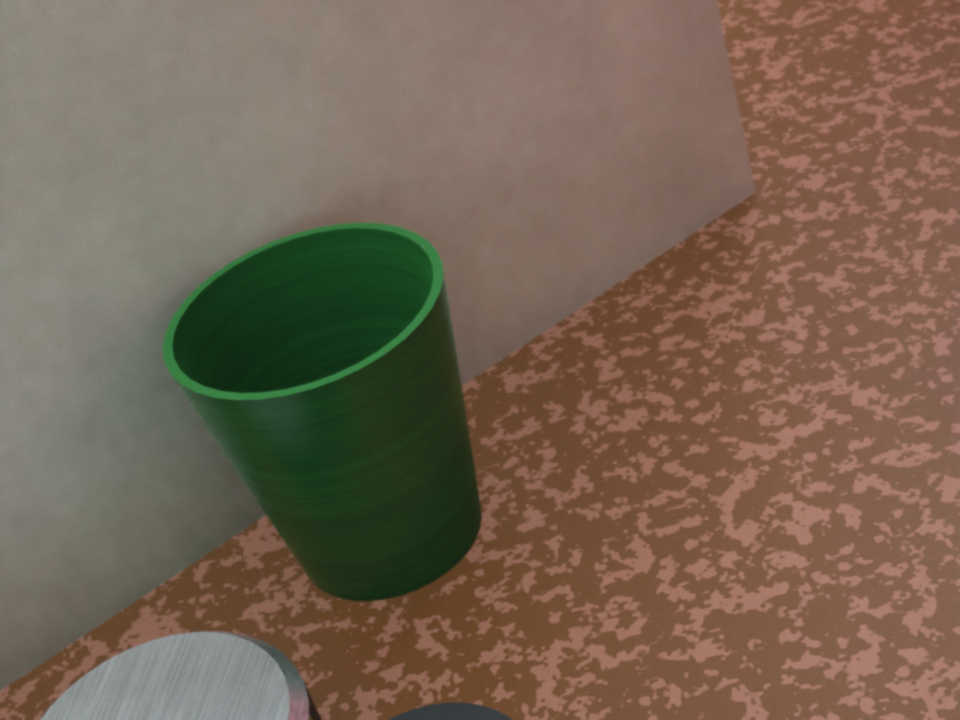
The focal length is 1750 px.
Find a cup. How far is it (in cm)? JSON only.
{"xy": [350, 434], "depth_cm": 49.1}
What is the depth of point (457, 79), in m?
0.570
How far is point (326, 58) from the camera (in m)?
0.539
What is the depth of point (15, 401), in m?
0.520
